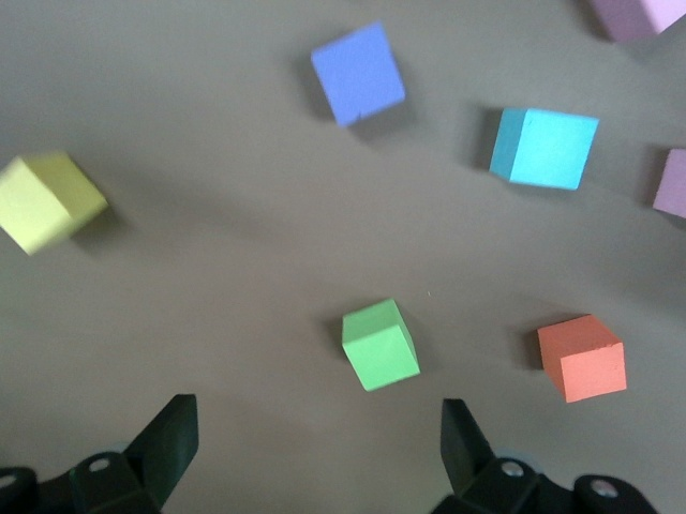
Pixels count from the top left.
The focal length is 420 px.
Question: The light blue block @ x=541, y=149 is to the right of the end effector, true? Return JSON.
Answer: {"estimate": true}

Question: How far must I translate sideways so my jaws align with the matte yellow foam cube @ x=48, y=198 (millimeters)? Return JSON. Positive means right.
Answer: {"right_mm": -253}

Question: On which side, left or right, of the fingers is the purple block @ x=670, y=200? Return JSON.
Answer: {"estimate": "right"}

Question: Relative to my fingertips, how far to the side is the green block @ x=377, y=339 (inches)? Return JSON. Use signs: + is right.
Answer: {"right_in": 1.6}

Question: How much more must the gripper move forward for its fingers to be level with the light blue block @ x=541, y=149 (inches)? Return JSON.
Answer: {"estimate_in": 7.7}

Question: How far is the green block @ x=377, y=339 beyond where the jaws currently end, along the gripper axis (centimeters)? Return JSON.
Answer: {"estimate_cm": 23.9}

